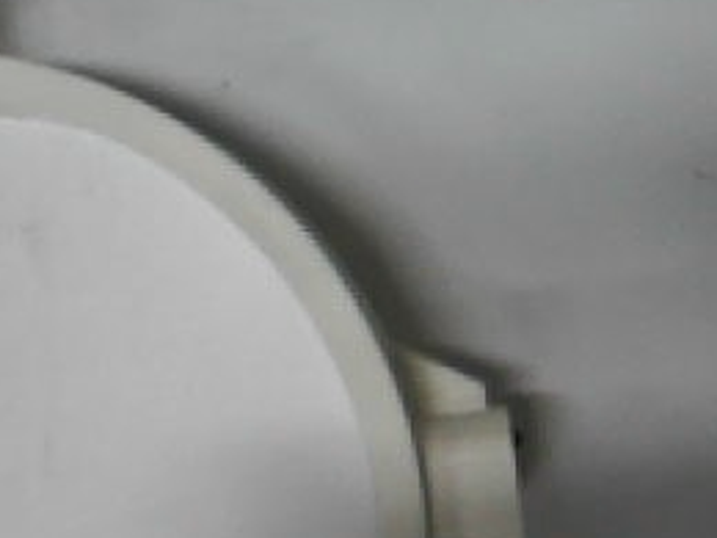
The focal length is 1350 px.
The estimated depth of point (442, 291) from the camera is 19cm.
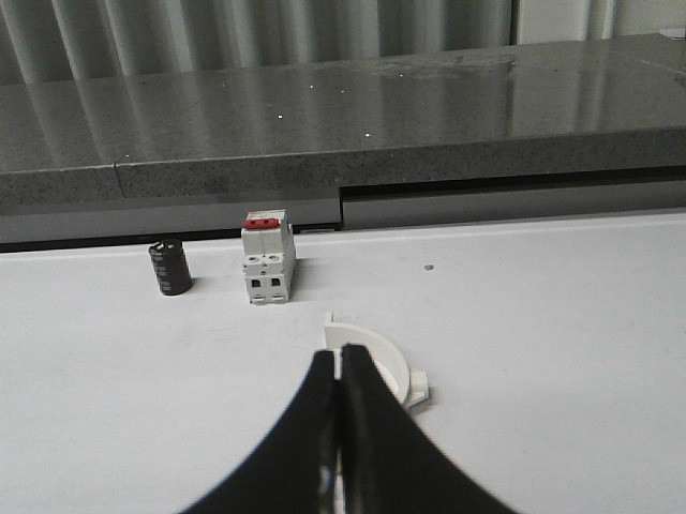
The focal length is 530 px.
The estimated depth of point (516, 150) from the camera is 53cm.
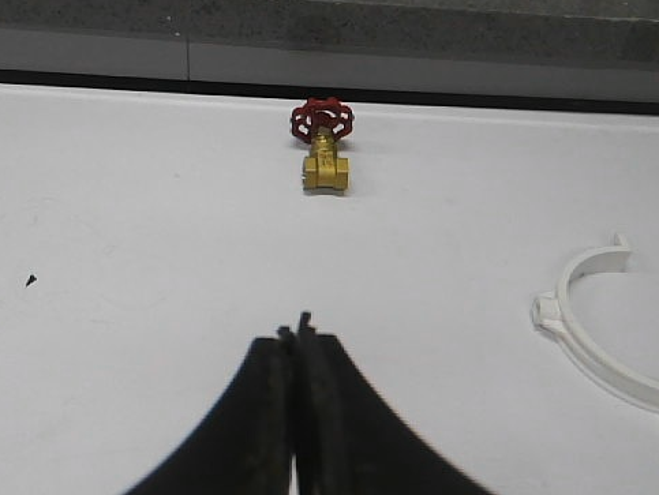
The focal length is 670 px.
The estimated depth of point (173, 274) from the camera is 44cm.
